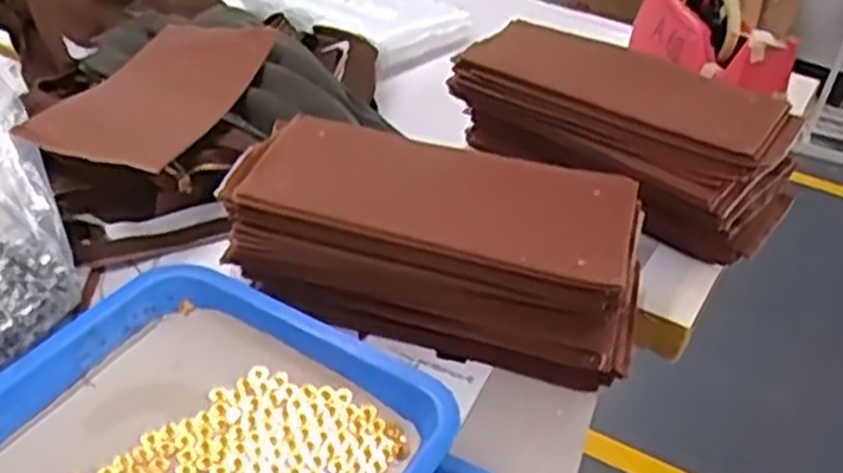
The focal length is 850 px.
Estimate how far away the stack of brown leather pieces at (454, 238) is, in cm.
59.5
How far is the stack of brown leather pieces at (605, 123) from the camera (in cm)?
72.7
